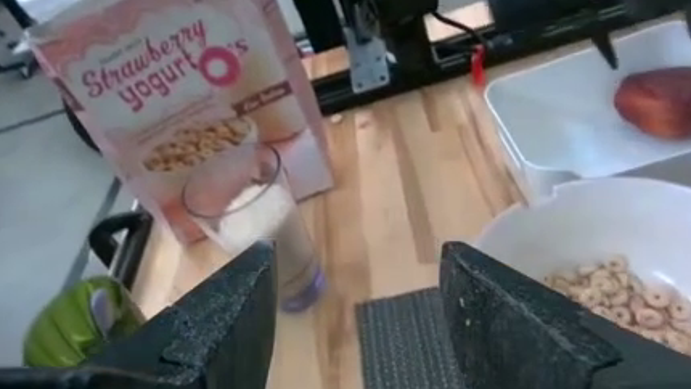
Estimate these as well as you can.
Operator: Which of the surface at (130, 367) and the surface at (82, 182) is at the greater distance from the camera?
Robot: surface at (82, 182)
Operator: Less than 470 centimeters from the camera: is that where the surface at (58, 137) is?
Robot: Yes
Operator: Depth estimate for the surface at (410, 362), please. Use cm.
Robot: 41.1
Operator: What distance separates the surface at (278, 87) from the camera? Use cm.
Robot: 50.7
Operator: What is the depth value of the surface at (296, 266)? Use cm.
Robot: 44.4
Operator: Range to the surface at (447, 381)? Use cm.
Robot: 39.3
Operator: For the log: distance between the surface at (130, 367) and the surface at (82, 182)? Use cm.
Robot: 278.4
